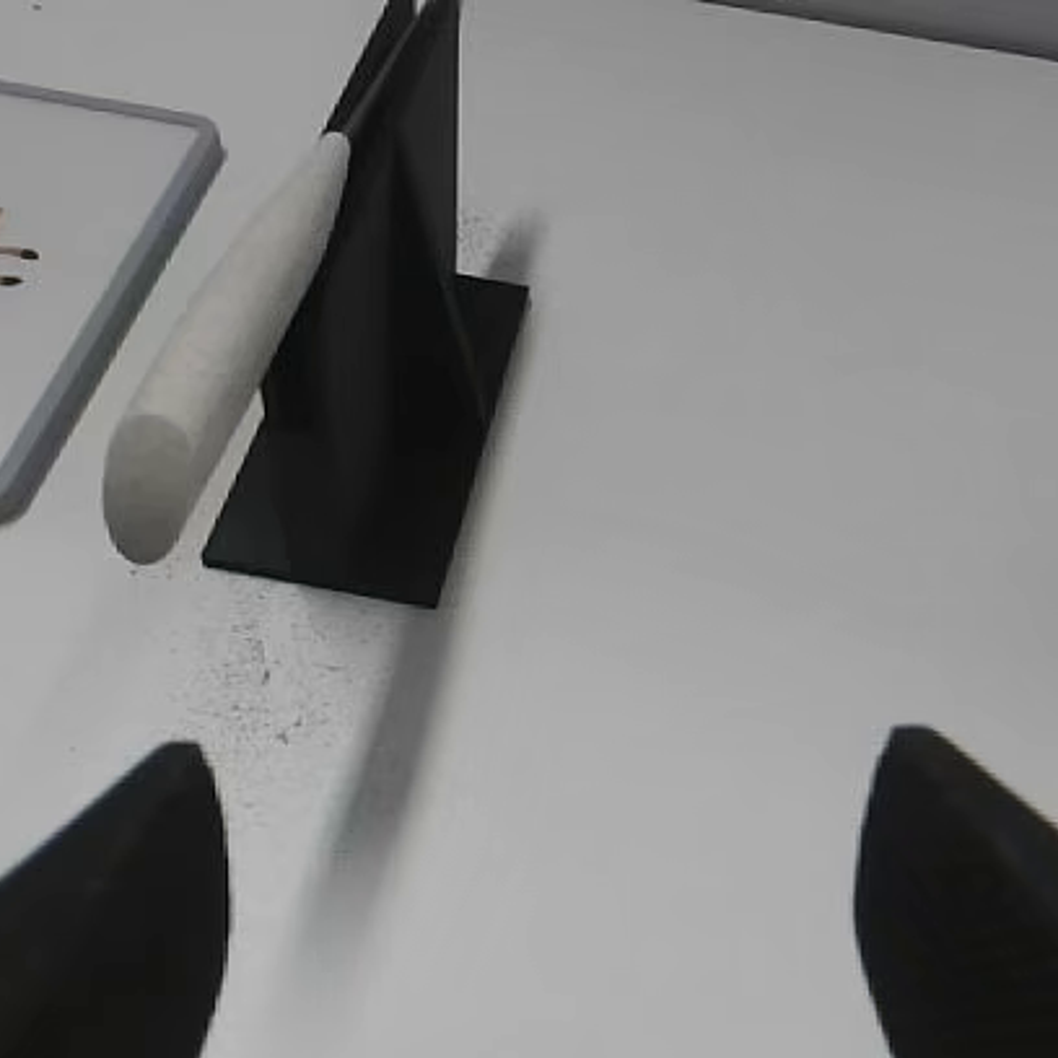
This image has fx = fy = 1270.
Prompt: Placing a thin print of this photo face down on a lightbox and looking down through the paper, which side would the handle appear on: left or right?
Response: Right.

Prompt: Should a person facing the camera turn left to look at the handle?
Response: No.

